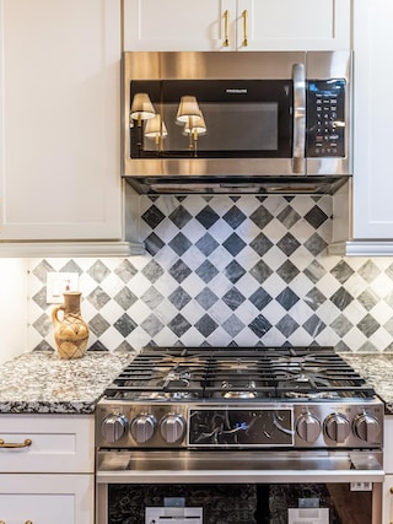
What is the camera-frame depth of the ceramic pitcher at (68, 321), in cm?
191.1
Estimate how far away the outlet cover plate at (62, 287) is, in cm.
204.1
